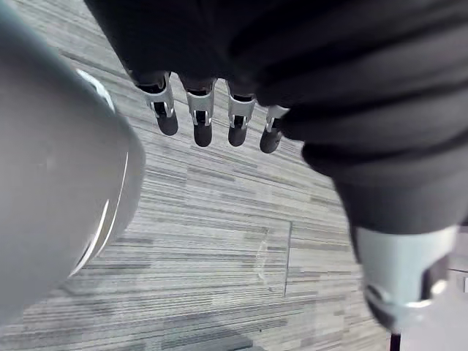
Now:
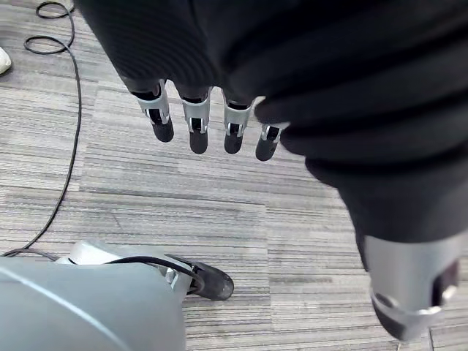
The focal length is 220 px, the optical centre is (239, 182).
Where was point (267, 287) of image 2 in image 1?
[183, 174]
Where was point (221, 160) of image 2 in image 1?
hidden
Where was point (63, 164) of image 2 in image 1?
out of view
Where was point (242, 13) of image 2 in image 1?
on the gripper
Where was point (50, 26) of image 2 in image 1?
out of view
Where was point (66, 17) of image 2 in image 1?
out of view
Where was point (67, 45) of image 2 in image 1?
out of view
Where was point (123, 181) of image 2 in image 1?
[60, 41]
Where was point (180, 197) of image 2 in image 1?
[118, 77]
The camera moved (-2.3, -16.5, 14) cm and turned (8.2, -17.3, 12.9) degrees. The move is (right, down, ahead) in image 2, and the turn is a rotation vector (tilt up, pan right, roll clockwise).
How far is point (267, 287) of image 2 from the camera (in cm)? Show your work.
Same point in image 1: (183, 174)
Lens distortion: small
Without the rotation = (183, 174) rotated by (-8.2, 17.3, -12.9) degrees = (253, 210)
Parallax in y = 210 - 287 = -77 px
Pixels from centre = 210 - 182 = 28 px
Depth = (focal length * move down - pixels from centre * move ahead) / parallax = (220 * (-16.5) - 28 * 14) / (-77) = (-3630 - 392) / (-77) = -4022 / (-77) = 52.2 cm
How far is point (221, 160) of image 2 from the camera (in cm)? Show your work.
Same point in image 1: hidden, so can't triangulate
Depth ~ 59.7 cm
